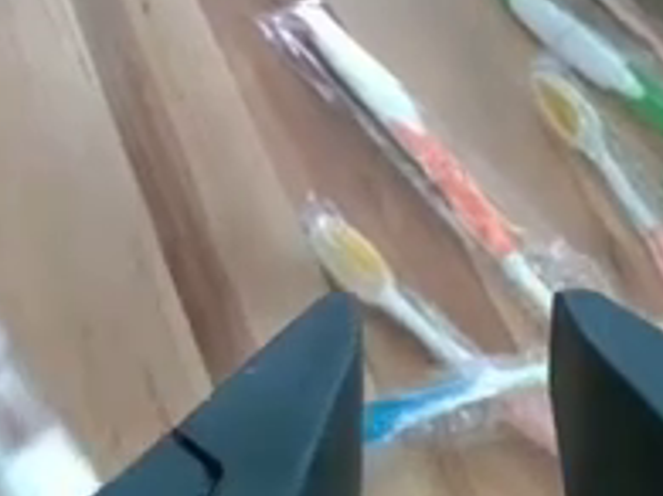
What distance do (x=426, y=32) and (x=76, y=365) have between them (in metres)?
0.163

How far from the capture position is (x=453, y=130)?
14.29 inches

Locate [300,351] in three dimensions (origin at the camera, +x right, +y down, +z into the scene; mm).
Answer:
(-2, 8, 91)

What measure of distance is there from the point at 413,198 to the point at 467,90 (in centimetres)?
4.6

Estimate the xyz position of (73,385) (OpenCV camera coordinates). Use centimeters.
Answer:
(-7.7, 4.0, 33.6)

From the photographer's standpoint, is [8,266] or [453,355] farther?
[8,266]

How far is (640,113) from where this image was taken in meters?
0.354

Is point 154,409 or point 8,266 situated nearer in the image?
point 154,409

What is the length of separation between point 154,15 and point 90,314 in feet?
0.391

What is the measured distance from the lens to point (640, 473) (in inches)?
3.19

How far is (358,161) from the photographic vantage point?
1.185ft

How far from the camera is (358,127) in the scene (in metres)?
0.368

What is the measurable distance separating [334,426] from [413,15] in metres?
0.324

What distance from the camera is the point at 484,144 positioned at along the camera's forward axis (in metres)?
0.359

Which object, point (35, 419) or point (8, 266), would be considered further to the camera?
point (8, 266)

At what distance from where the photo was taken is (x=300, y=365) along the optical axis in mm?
87

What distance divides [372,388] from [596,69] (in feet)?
0.433

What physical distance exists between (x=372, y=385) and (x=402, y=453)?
22mm

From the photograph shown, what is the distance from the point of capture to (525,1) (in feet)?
1.237

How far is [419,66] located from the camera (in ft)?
1.238

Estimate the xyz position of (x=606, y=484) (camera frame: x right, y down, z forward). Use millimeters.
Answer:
(22, 18, 88)
